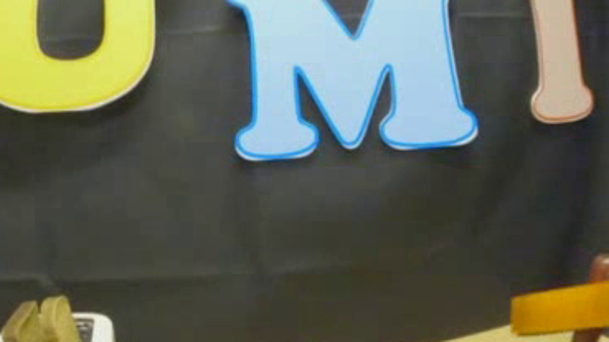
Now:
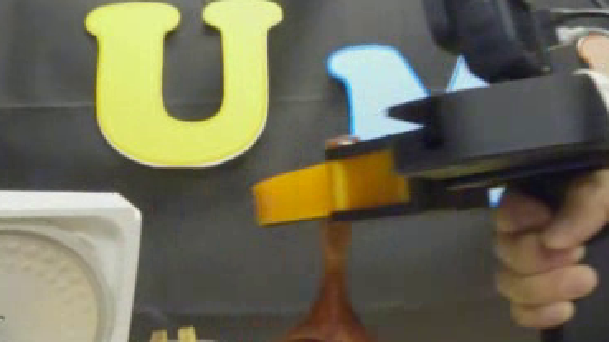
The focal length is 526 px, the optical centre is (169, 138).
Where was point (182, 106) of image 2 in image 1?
[59, 43]
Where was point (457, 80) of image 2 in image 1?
[376, 9]
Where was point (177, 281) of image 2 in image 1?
[64, 243]
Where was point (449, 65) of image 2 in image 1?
out of view
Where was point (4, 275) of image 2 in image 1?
out of view
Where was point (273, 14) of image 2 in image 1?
out of view
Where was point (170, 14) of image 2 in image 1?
out of view
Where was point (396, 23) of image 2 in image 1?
out of view
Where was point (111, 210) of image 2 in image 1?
out of view
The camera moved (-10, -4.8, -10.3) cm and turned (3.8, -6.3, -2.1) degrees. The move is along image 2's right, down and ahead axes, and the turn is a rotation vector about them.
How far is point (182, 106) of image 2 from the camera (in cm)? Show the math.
Match in image 1: (59, 43)
Lens distortion: too large to triangulate
Estimated depth ~ 91.5 cm
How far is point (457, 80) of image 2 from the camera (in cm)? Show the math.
Match in image 1: (376, 9)
Lens distortion: too large to triangulate
Estimated depth ~ 83.2 cm
